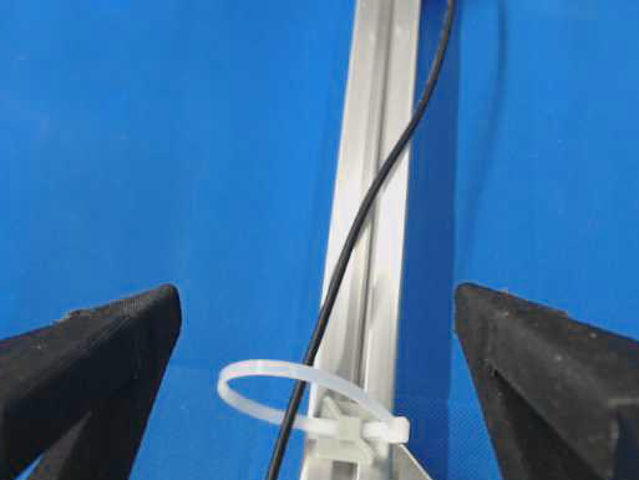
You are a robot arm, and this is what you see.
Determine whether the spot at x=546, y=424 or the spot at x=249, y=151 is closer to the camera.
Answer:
the spot at x=546, y=424
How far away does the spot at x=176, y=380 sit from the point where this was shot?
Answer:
0.309 meters
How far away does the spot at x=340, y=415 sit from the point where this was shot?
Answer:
0.264 meters
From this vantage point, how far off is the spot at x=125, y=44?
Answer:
0.397 meters
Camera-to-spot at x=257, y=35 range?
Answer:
0.399 meters
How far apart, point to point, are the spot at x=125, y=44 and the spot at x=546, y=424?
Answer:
0.325 meters
